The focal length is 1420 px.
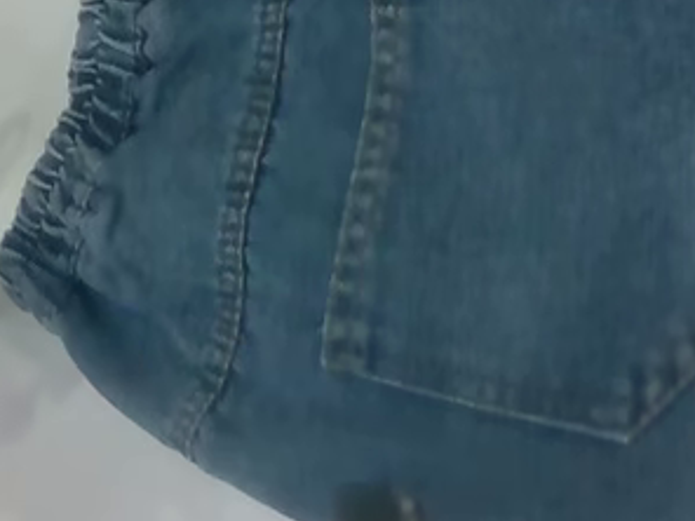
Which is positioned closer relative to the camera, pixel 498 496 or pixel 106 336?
pixel 498 496

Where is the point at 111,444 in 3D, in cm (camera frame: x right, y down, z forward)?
(-8.1, 6.4, 49.1)

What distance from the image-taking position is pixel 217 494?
0.44m

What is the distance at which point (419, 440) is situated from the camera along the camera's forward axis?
350 mm

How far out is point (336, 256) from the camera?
0.38 meters

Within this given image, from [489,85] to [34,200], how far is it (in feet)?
0.66

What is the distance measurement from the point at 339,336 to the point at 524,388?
62 millimetres

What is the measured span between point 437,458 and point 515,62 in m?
0.10

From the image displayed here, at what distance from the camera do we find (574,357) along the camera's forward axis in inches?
12.56

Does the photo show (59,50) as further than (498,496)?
Yes

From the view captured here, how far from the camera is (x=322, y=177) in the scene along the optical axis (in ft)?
1.26

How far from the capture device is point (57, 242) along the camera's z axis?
18.53 inches

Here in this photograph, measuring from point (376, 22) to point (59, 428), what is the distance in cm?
22.3

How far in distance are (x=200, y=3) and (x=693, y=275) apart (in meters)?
0.18

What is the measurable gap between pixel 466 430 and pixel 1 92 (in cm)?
30.9

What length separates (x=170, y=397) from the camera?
0.42 m

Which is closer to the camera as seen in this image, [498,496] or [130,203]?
[498,496]

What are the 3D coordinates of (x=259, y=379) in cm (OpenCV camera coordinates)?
(-2.4, 3.3, 39.5)

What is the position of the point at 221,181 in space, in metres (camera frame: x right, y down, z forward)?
(-0.036, -0.023, 0.412)

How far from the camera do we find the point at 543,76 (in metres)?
0.33

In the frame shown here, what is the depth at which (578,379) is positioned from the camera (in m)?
0.32
